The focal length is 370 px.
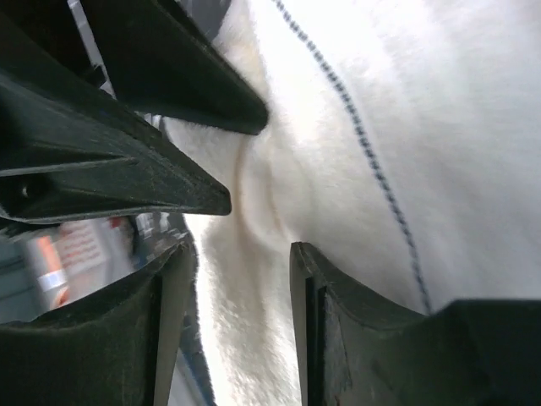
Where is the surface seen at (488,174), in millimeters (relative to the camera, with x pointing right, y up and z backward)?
(50, 6, -84)

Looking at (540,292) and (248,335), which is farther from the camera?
(248,335)

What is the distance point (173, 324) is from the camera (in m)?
0.108

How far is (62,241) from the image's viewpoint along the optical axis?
2.068 ft

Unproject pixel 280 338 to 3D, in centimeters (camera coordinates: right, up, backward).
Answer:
(0.4, -6.0, -16.2)

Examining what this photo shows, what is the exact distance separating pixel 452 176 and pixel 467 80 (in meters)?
0.022

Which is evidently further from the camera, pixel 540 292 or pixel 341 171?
pixel 341 171

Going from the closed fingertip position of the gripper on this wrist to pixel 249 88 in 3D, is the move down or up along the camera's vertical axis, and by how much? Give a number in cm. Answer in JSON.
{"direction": "up", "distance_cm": 6.6}

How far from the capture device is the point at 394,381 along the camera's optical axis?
1.87 inches

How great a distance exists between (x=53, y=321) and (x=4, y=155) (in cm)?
8.0

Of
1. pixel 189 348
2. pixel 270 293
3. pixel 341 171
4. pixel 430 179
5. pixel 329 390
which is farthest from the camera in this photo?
pixel 189 348

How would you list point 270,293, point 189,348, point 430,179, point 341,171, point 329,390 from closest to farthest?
point 329,390, point 430,179, point 341,171, point 270,293, point 189,348

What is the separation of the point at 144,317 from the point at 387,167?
75mm

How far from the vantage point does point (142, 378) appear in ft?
0.254

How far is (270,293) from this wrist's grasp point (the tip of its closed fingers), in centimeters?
3.0

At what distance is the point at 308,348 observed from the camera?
92 millimetres

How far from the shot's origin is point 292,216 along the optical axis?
0.478ft

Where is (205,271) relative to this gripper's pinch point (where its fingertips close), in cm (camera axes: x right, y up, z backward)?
(-1.7, -1.3, -2.0)

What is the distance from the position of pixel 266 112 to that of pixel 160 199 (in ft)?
0.185

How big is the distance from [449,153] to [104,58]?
140mm

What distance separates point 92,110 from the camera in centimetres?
10.3

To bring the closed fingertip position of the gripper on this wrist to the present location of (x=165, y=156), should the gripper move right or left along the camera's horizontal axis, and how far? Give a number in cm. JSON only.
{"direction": "left", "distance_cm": 2.0}

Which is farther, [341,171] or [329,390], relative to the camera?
[341,171]

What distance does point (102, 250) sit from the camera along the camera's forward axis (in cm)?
64.5

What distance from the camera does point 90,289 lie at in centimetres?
72.4

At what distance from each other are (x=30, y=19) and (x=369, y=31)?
11.6 centimetres

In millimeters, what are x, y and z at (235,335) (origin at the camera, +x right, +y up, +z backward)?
(-16, -60, -166)
